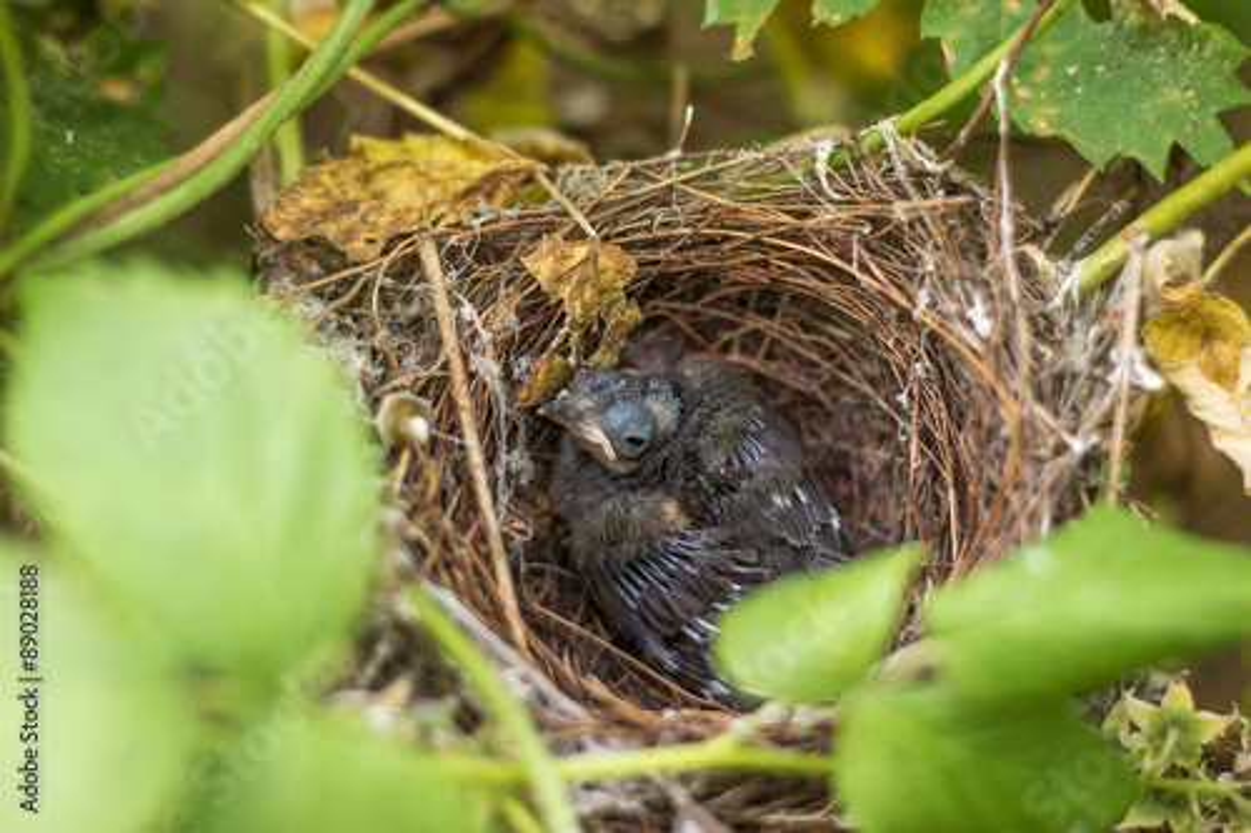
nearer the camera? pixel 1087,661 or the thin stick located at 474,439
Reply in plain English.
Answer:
Pixel 1087,661, by the look of it.
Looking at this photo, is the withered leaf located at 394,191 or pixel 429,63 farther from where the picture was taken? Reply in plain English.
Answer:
Pixel 429,63 is further away.
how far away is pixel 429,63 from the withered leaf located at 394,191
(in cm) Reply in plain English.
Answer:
The distance is about 6.0 cm.
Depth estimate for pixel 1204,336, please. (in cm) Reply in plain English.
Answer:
20.1 cm, roughly.
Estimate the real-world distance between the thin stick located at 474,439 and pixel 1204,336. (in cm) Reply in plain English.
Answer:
About 10.4 cm.
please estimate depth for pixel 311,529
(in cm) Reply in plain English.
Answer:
13.2 cm or so.
